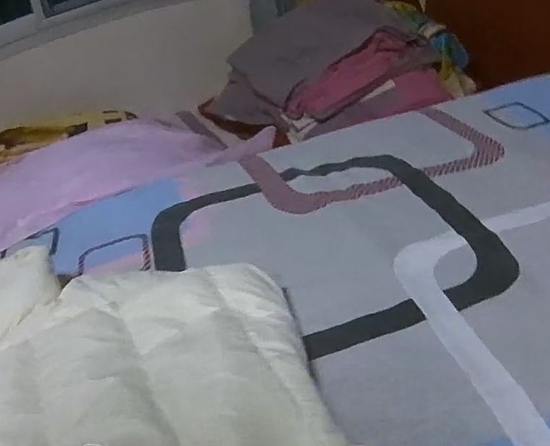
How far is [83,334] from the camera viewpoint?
1.069ft

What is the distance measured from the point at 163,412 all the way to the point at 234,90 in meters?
1.52

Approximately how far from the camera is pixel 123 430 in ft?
0.84

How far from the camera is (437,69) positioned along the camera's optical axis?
1.36 metres

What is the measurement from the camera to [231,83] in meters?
1.75

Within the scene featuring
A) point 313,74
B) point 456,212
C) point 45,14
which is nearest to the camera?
point 456,212

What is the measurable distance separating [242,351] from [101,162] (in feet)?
1.82

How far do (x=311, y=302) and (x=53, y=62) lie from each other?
5.499 ft

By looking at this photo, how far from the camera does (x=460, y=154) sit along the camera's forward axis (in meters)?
0.53

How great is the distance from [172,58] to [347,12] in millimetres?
663

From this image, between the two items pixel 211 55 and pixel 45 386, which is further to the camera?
pixel 211 55

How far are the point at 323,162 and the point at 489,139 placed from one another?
181mm

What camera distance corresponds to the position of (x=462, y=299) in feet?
1.10

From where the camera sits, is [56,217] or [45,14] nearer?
[56,217]

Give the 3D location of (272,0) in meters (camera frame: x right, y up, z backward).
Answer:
(0.005, 0.783, -1.805)

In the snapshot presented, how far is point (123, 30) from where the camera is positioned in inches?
69.37

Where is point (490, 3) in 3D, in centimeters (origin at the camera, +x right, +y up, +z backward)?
(57.2, 60.6, -130.2)

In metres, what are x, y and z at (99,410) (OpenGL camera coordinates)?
(-0.095, -0.099, -0.273)

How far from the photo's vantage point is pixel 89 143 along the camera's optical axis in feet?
2.74

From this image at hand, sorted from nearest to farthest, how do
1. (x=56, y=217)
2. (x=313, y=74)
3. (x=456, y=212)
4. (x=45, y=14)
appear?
(x=456, y=212) → (x=56, y=217) → (x=313, y=74) → (x=45, y=14)

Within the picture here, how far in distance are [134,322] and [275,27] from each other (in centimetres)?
148.6

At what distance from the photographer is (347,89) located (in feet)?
4.29

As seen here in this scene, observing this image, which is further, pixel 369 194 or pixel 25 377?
pixel 369 194
